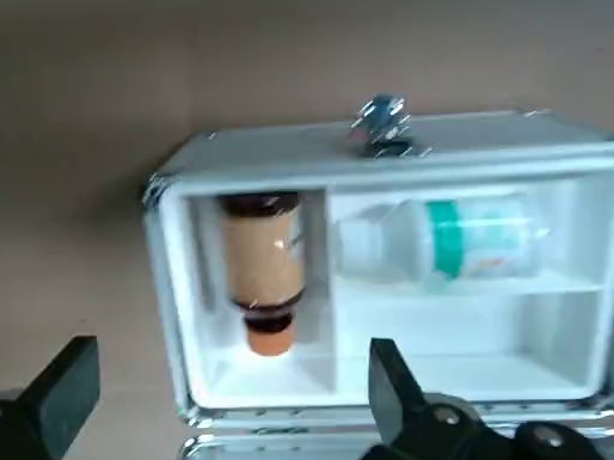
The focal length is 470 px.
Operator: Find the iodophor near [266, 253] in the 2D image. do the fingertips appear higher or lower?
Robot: lower
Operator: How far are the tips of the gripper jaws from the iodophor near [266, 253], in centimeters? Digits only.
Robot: 8.4
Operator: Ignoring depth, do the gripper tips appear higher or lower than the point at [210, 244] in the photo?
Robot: lower
